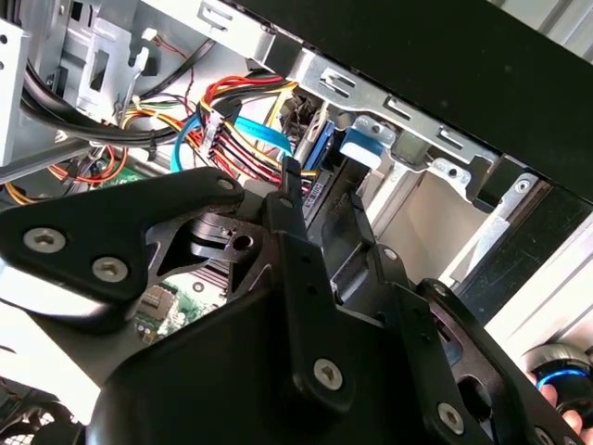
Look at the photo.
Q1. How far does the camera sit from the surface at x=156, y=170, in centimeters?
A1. About 32.5 cm.

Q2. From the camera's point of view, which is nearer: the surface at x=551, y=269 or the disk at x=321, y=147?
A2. the disk at x=321, y=147

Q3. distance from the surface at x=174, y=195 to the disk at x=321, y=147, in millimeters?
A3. Roughly 81 mm in a straight line.

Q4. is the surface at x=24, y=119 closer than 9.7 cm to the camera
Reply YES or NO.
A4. NO.

